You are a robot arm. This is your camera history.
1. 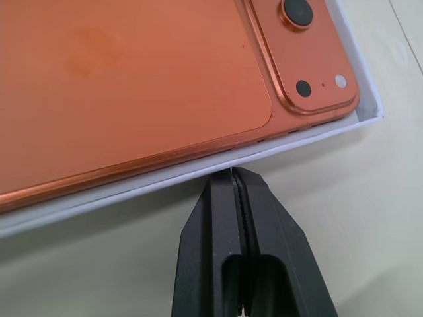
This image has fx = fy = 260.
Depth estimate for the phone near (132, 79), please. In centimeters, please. 8.1 cm.
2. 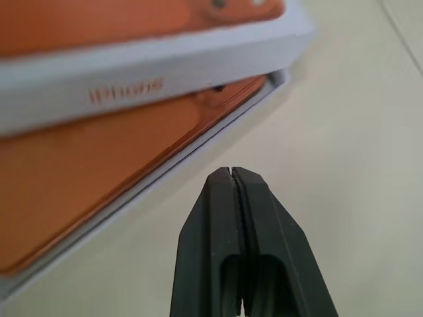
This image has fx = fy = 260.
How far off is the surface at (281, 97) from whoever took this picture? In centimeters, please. 17.0 cm.
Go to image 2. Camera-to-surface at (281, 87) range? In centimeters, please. 17.1 cm.
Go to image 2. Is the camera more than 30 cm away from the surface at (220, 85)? No.
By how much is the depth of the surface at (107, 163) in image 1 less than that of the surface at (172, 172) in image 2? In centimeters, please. 6.3 cm.
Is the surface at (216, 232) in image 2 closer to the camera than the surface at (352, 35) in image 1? Yes.
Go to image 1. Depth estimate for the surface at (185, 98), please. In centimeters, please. 8.4 cm.
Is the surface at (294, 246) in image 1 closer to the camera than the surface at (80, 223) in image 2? Yes.
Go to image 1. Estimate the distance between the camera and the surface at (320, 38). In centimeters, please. 10.8 cm.
